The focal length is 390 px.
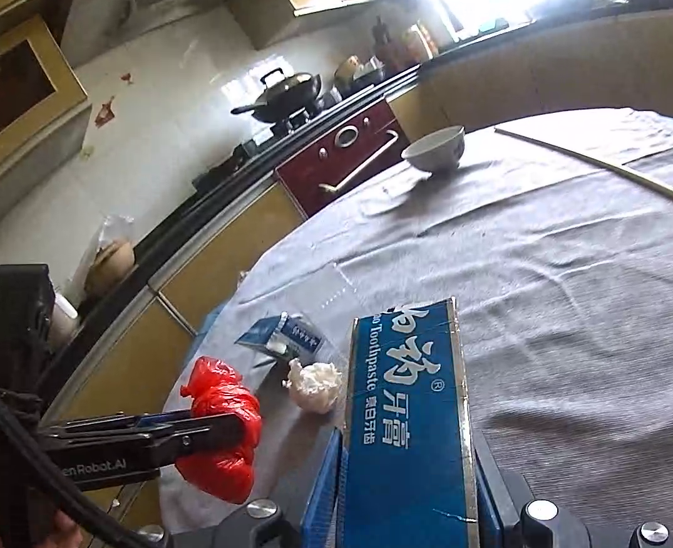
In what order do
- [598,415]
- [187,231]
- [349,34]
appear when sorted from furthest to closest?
1. [349,34]
2. [187,231]
3. [598,415]

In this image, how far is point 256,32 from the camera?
5.055 feet

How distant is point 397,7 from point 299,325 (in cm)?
214.2

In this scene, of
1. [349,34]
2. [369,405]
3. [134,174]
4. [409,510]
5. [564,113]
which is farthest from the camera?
[349,34]

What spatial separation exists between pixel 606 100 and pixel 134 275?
1588 mm

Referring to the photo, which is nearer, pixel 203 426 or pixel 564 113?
pixel 203 426

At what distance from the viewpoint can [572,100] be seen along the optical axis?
3.859 ft

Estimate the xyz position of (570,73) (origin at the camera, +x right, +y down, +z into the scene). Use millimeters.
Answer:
(831, -808, 1121)

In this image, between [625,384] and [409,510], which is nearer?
[409,510]

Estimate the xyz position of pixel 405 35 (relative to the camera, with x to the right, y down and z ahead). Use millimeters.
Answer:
(310, -1314, 1784)

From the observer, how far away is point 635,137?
1.265 ft

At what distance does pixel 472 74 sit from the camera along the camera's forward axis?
1380mm

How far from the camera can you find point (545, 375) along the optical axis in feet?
0.693

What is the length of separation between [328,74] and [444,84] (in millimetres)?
721

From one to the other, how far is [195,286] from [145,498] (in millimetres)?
465

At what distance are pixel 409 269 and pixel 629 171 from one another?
0.281 metres

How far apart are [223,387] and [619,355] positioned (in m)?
0.245

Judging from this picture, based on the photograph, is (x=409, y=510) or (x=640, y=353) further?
(x=640, y=353)

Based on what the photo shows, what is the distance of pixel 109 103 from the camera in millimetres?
1154

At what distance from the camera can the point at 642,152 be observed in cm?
34.7

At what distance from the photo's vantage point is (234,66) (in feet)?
5.042

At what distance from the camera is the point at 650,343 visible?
0.580 ft

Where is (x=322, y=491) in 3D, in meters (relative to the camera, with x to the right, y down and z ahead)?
(-0.005, 0.052, 0.082)
